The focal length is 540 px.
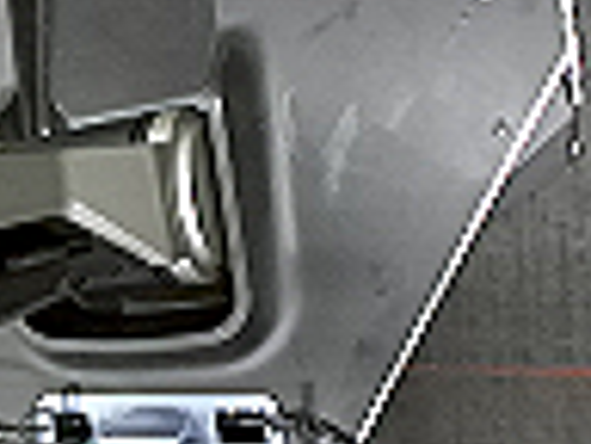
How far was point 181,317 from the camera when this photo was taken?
1.406ft

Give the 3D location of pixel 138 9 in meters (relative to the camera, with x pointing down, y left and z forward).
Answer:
(-0.181, 0.133, 0.446)

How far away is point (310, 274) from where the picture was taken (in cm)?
40.8

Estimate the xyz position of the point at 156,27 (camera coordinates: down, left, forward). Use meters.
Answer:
(-0.164, 0.117, 0.444)

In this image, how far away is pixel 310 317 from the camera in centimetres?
41.1

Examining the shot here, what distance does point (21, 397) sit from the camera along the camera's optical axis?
17.91 inches

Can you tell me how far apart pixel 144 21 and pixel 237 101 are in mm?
122

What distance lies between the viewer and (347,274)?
1.323 ft

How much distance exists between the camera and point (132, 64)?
1.478 ft

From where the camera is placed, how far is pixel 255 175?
1.329 ft

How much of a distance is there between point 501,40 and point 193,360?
312 millimetres

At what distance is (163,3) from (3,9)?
0.144 metres

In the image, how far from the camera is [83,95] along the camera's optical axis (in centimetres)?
46.2

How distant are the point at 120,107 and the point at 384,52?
0.223 m

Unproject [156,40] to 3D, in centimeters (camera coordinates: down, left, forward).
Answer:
(-15.3, 11.7, 44.5)

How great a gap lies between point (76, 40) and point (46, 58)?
0.034m

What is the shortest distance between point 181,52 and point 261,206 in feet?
0.493

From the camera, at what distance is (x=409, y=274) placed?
1.306ft
